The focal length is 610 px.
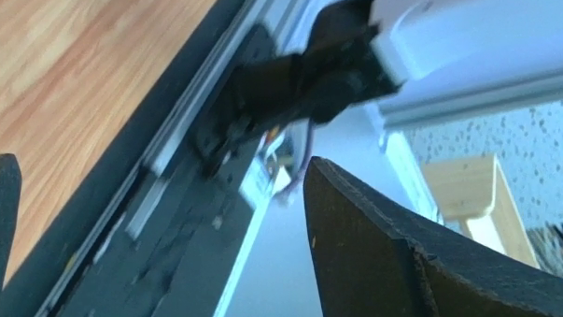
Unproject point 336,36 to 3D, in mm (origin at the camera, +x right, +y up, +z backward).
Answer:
(41, 94, -477)

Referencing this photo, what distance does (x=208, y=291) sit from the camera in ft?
1.552

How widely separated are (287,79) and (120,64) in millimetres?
147

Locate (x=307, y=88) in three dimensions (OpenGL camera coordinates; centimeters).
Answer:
(1.9, 5.7, -49.5)

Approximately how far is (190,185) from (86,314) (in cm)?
14.2

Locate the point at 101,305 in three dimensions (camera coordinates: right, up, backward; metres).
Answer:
(-0.113, -0.092, -0.376)

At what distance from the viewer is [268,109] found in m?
0.529

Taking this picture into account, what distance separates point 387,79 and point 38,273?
0.287 m

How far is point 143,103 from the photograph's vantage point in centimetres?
45.5

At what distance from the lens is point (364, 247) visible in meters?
0.112

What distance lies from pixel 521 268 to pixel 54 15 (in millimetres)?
357

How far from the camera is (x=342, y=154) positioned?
748 mm

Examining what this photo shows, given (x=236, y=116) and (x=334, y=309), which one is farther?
(x=236, y=116)

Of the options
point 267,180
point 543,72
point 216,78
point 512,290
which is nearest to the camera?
point 512,290

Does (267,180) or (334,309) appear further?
(267,180)

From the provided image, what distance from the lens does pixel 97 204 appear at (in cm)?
39.9

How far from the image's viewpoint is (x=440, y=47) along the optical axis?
0.457 metres

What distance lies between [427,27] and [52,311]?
0.314 meters

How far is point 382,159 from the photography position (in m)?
0.864

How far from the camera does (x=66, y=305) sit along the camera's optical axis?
1.160ft

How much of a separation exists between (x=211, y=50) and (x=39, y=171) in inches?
10.23

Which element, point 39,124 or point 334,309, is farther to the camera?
point 39,124

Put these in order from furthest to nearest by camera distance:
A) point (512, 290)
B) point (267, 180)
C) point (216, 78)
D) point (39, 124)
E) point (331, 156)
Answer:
1. point (331, 156)
2. point (267, 180)
3. point (216, 78)
4. point (39, 124)
5. point (512, 290)
